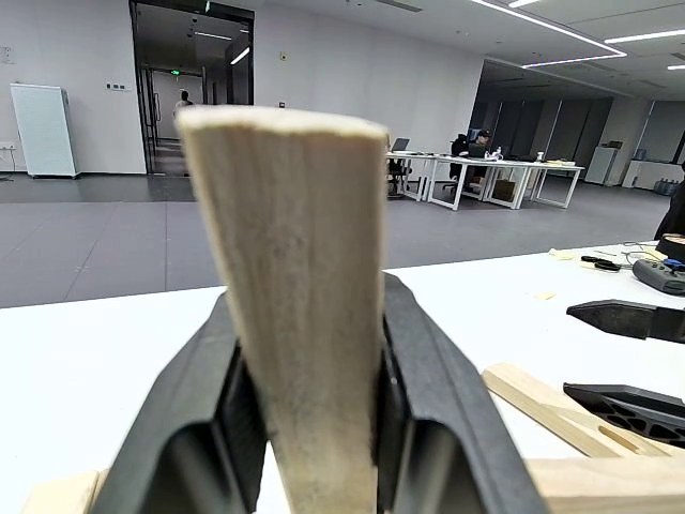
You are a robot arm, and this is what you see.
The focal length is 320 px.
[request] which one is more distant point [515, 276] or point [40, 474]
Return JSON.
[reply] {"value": "point [515, 276]"}
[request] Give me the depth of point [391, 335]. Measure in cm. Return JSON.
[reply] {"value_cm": 6.2}
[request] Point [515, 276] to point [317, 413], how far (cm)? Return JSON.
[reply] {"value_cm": 62.5}
